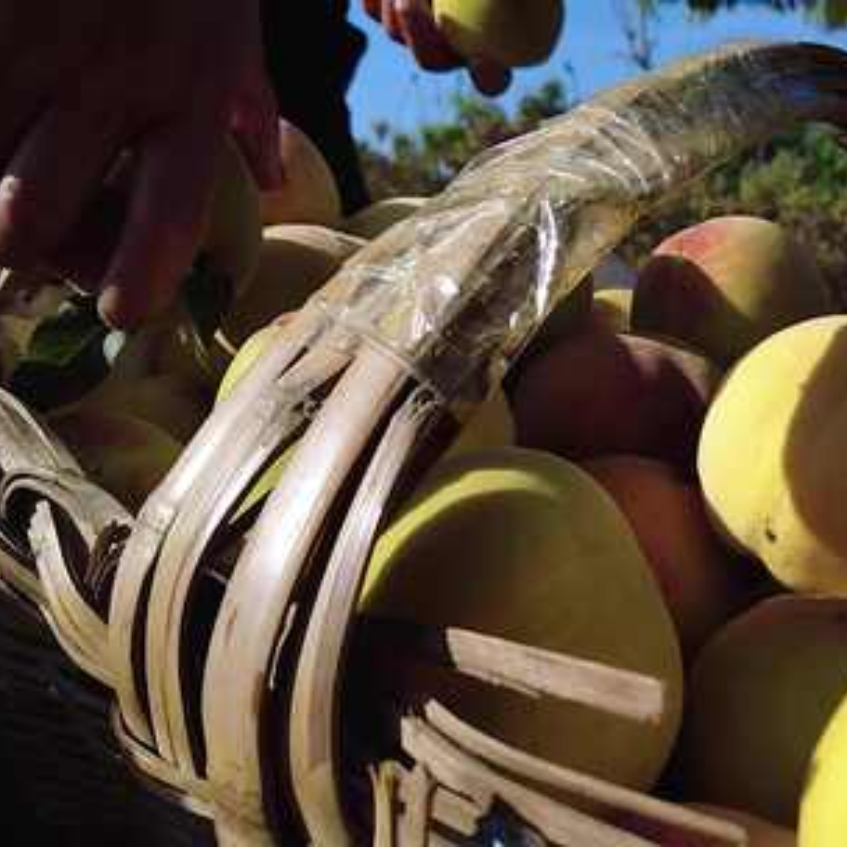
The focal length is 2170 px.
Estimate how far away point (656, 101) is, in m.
0.67
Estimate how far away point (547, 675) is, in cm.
56.1
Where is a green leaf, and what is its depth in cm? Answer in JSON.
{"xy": [62, 358], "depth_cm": 78.7}
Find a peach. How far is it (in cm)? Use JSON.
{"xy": [614, 399], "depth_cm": 85.4}
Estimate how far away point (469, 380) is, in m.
0.60
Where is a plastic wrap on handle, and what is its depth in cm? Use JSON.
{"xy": [572, 207], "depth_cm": 63.1}
